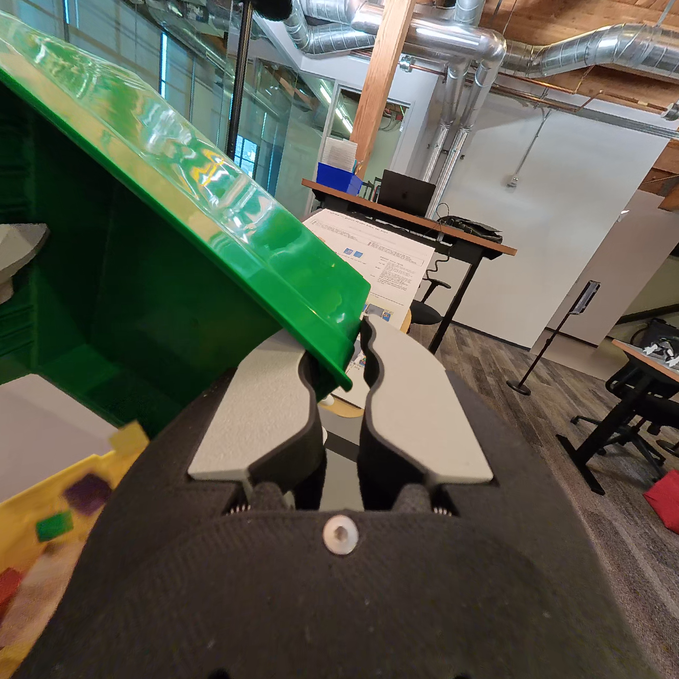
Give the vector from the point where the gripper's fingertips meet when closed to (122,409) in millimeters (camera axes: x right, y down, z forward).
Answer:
(-194, 72, 111)

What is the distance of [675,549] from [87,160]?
281.9cm

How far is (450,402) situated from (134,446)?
0.807 ft

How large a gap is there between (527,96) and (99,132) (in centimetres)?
470.6

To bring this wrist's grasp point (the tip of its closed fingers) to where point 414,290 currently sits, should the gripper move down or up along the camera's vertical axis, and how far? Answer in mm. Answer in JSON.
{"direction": "up", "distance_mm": 80}

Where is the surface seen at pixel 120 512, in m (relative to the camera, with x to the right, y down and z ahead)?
(-0.043, 0.034, 0.056)

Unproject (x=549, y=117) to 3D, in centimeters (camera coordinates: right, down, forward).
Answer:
(257.3, -272.5, 349.8)

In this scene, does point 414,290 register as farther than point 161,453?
Yes

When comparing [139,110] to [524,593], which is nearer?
[524,593]

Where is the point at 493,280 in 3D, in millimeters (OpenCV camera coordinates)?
(2280, -877, 4218)

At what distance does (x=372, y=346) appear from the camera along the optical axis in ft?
0.339

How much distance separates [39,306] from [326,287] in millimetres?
234

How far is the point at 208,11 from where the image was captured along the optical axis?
12.023ft

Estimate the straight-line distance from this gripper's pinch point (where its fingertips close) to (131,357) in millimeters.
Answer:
228

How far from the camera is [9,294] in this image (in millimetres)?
188

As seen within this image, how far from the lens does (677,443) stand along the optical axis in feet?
9.047

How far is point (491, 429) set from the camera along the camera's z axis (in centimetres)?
7.4

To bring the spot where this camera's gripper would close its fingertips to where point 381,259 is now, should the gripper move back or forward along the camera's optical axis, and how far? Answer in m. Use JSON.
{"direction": "forward", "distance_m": 0.424}

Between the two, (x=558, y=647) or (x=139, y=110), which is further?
(x=139, y=110)

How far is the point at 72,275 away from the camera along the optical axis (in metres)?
0.219

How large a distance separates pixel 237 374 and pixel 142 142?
101 millimetres

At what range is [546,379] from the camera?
3.564 metres

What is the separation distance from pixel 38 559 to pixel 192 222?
251mm

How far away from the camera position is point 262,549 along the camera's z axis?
0.047 m

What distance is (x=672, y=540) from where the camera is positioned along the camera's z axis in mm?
1667

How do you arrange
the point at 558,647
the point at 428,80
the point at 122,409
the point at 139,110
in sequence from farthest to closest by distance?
the point at 428,80, the point at 122,409, the point at 139,110, the point at 558,647

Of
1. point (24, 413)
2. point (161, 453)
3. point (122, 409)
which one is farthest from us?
point (24, 413)
